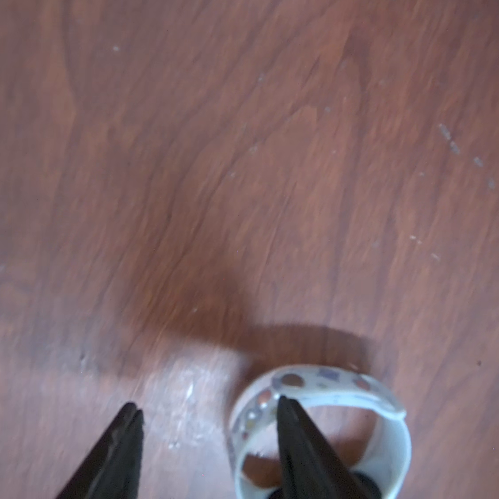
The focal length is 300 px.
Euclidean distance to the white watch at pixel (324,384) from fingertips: 4.0 cm
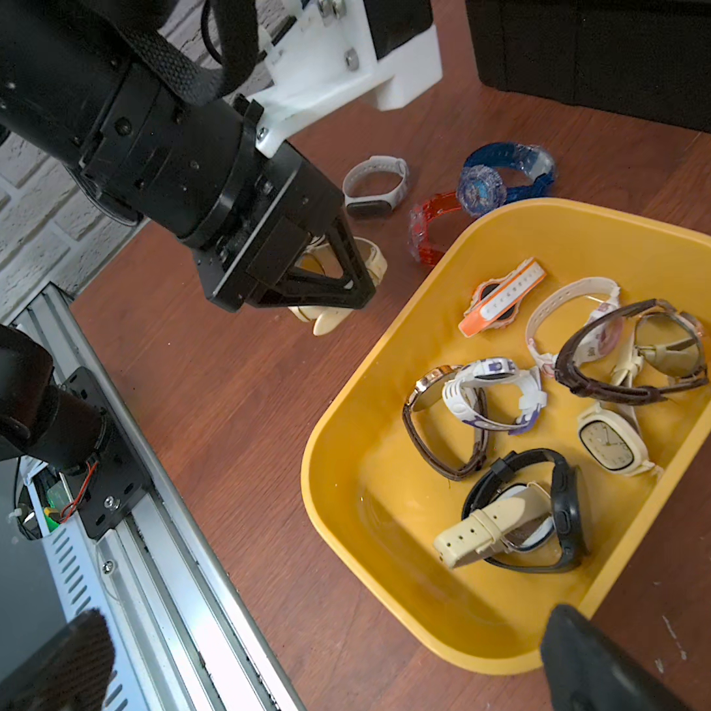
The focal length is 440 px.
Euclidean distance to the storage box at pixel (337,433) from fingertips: 19.2 cm
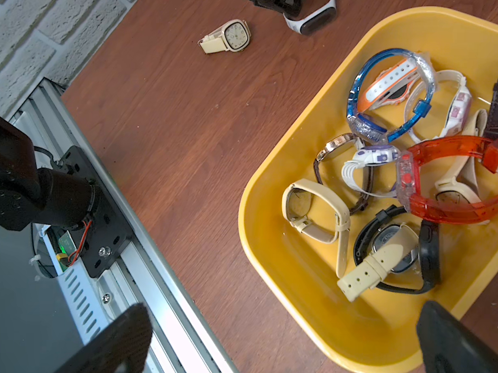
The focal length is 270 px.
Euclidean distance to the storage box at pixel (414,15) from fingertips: 23.2 cm
